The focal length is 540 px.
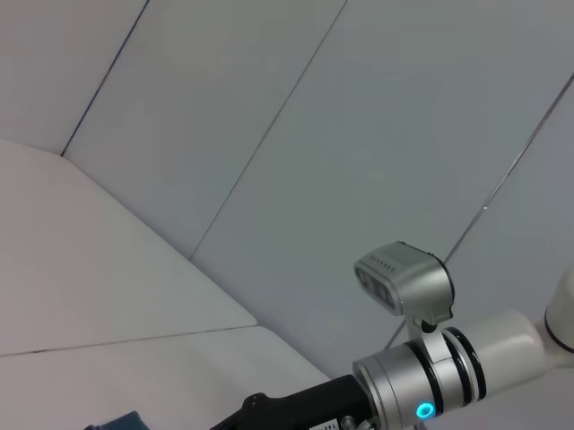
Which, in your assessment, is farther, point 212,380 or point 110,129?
point 110,129

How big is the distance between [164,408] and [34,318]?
6.31 inches

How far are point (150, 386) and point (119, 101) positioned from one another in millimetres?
726

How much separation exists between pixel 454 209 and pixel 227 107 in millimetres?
452

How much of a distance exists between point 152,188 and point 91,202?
123mm

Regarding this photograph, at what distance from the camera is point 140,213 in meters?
1.075

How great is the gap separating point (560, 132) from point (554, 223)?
132 millimetres

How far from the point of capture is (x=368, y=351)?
2.855 feet

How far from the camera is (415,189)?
866 mm

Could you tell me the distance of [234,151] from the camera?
1006 mm

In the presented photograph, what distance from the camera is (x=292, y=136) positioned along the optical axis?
962mm

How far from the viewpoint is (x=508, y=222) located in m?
0.807

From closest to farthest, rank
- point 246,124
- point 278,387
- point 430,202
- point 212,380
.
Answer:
point 212,380 → point 278,387 → point 430,202 → point 246,124

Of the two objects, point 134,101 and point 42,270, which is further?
point 134,101

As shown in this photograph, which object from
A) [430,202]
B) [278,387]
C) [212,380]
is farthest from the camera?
[430,202]

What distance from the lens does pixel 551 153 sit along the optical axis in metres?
0.793

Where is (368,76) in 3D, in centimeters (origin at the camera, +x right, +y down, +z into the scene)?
(14.6, -23.8, 91.9)

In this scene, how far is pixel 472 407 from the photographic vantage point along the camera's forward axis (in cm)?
80.1

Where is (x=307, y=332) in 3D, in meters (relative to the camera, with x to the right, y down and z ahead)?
(0.043, 0.191, 0.912)

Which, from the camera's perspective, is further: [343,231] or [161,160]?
[161,160]

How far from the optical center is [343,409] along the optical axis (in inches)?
16.42

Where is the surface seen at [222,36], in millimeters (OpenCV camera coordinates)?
(-110, -347, 1042)

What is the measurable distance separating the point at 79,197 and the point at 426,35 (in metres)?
0.657
